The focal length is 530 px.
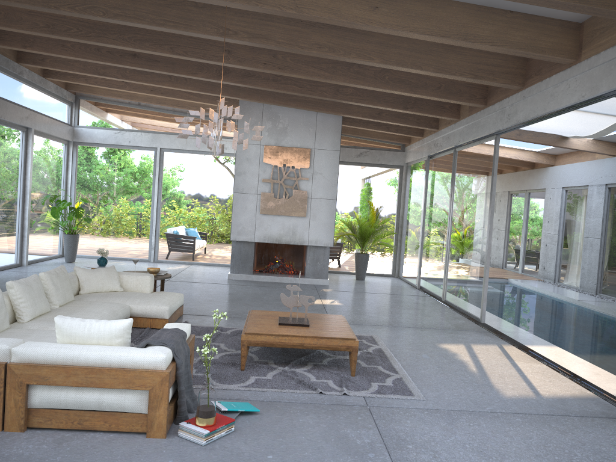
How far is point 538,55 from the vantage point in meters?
5.33

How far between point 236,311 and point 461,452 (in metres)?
4.45

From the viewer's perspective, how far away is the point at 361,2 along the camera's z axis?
5.19m

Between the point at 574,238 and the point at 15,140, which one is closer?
the point at 15,140

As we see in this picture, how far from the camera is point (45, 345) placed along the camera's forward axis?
3324 millimetres

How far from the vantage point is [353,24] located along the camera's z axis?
5.23 metres

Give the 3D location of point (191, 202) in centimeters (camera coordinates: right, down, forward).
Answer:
(-274, -67, 1256)

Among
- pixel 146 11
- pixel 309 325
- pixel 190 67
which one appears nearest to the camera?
pixel 309 325

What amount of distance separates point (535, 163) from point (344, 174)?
249 inches

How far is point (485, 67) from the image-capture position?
646 cm

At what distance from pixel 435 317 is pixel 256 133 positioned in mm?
4414

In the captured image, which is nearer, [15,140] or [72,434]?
[72,434]

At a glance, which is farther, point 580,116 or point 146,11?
point 580,116

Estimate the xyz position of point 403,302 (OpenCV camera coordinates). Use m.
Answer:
(1.63, 1.23, 9.12)

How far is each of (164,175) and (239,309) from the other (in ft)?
19.7

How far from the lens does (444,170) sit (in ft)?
32.8

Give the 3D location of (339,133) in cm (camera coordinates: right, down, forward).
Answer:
(62, -192, 1053)

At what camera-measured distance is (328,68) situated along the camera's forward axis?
7.53 meters

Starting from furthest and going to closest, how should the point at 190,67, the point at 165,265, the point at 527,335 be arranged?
the point at 165,265
the point at 190,67
the point at 527,335

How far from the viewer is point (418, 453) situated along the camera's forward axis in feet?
11.0

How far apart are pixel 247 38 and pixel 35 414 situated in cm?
464

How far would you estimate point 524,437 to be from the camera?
3708mm

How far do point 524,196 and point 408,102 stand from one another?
8551 millimetres
